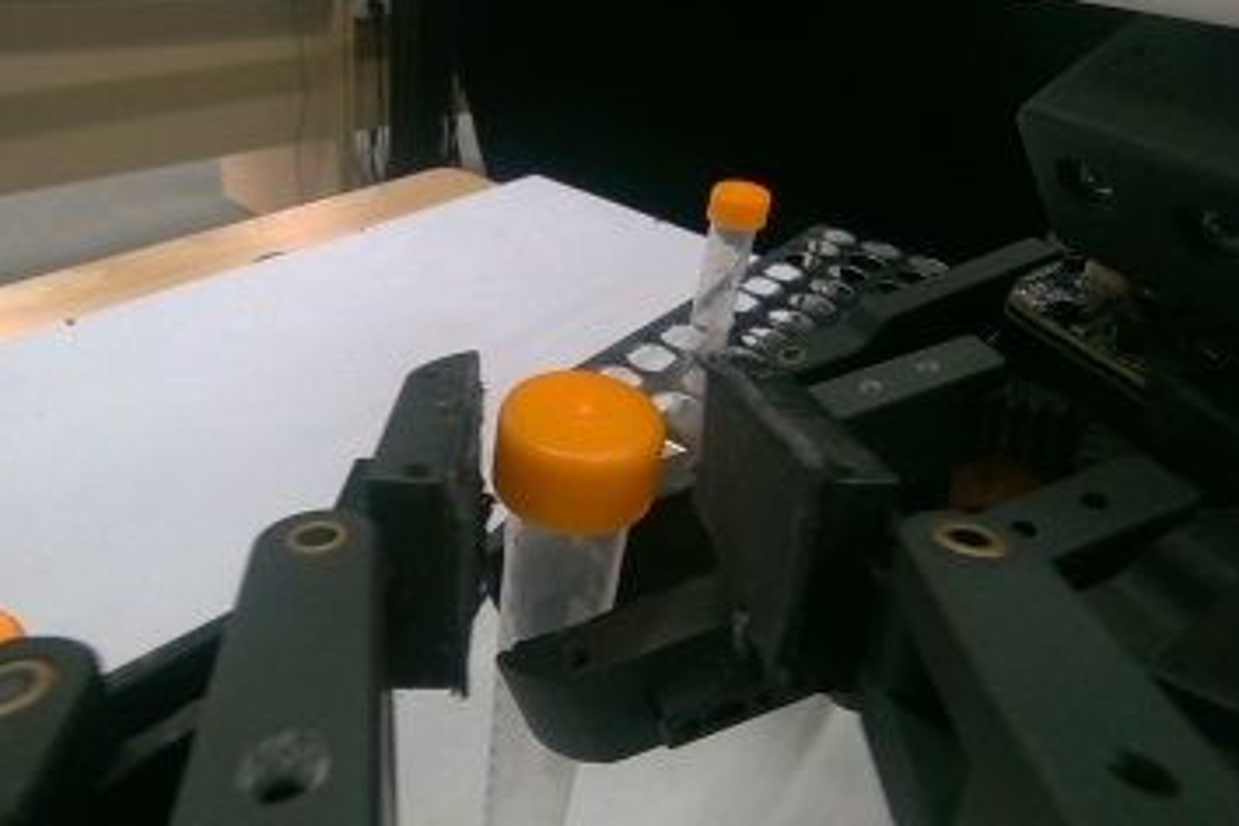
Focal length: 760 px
In camera coordinates, the orange cap near (579, 442) has a depth of 3.6 in.
The orange cap near (579, 442) is roughly 0.8 in across.
